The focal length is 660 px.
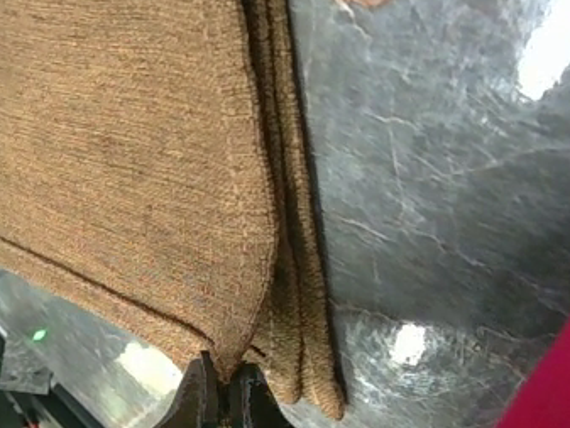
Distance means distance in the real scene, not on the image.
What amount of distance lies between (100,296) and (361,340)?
0.285 ft

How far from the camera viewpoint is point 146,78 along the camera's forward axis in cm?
13.7

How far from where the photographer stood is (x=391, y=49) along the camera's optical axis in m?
0.10

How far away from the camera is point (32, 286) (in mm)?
295

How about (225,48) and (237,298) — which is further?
(237,298)

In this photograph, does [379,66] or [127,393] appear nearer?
[379,66]

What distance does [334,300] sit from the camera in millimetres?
138

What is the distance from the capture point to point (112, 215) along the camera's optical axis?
0.556 feet

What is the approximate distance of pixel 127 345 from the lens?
245 millimetres

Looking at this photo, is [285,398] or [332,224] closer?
[332,224]

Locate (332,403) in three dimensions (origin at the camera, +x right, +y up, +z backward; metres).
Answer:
(0.011, -0.044, -0.153)

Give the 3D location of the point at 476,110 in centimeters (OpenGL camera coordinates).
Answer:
(2.6, 1.4, -9.3)

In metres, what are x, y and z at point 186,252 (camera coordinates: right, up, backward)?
(-0.023, -0.009, -0.154)

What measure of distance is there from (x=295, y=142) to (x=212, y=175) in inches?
0.92

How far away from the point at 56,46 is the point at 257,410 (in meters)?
0.10

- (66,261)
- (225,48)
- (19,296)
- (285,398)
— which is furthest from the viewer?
(19,296)

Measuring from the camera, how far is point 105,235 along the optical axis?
17.6 centimetres

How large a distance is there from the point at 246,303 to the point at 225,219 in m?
0.02

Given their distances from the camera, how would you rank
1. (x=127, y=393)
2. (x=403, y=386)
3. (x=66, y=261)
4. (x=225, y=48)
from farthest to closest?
(x=127, y=393) > (x=66, y=261) > (x=403, y=386) > (x=225, y=48)

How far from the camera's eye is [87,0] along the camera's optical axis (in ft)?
0.45

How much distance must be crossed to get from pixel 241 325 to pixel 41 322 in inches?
8.17

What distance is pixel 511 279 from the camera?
0.337 ft

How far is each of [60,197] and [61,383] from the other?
223mm
